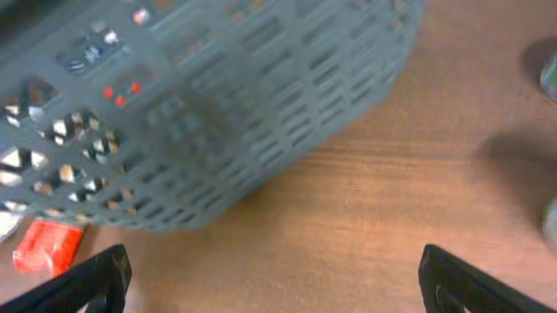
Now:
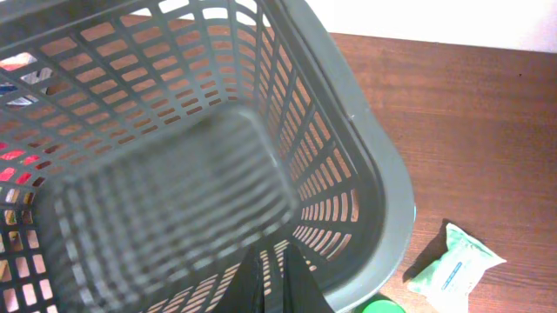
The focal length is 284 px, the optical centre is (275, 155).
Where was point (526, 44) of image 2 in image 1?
out of view
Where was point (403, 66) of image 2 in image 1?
out of view
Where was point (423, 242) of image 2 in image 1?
out of view
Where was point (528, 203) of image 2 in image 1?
out of view
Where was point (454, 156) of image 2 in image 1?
out of view
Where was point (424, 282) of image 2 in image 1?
out of view
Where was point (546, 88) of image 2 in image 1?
out of view
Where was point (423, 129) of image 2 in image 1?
out of view
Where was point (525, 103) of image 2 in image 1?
out of view
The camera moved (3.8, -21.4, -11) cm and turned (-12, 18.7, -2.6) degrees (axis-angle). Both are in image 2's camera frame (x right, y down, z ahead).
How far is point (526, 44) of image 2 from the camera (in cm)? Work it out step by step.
Same point in image 1: out of view, so can't triangulate
Depth by eye ≈ 52.1 cm
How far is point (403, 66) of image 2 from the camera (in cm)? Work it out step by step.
Same point in image 1: out of view, so can't triangulate
Depth by eye ≈ 51.7 cm
